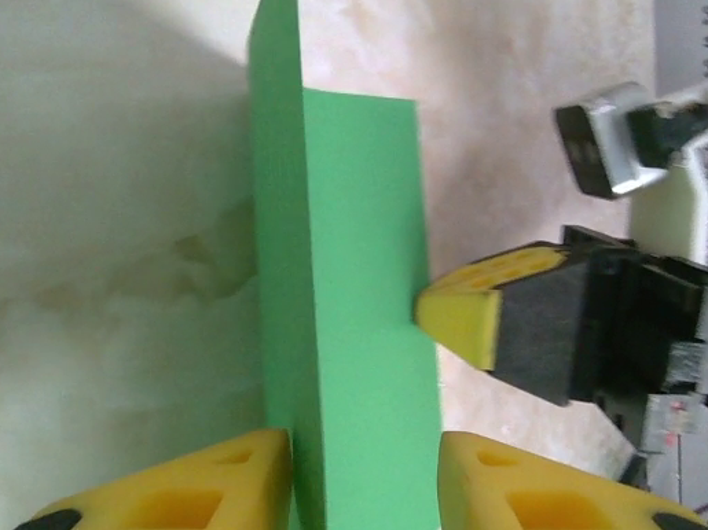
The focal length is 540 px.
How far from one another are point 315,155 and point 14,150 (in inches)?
3.59

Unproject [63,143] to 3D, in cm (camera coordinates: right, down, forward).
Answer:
(-6.7, -2.8, 12.5)

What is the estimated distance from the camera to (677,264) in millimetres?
199

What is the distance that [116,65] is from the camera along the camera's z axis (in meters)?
0.13

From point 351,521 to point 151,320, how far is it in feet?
0.38

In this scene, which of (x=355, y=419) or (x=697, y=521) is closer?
(x=697, y=521)

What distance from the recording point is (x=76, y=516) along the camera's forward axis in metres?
0.06

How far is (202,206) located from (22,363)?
0.06 meters

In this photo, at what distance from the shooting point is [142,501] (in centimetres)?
7.0

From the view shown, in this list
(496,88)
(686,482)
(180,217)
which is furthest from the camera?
(686,482)

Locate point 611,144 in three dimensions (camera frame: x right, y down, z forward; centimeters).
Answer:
(9.8, -4.6, 20.2)

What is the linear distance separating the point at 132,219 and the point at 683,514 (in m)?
0.13

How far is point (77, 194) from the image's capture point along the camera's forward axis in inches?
5.01

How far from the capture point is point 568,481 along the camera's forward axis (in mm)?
73

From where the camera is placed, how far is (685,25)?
619mm

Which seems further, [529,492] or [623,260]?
[623,260]

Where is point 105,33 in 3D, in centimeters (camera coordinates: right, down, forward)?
(-6.1, -5.6, 13.1)

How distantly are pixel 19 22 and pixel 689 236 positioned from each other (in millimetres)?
222

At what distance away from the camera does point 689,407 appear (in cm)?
18.9

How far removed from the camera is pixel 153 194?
0.14 metres

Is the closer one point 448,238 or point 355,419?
point 355,419

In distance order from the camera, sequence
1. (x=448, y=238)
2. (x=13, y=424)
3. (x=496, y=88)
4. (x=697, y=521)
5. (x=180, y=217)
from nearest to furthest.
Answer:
(x=697, y=521), (x=13, y=424), (x=180, y=217), (x=448, y=238), (x=496, y=88)

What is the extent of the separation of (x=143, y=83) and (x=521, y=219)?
0.779ft
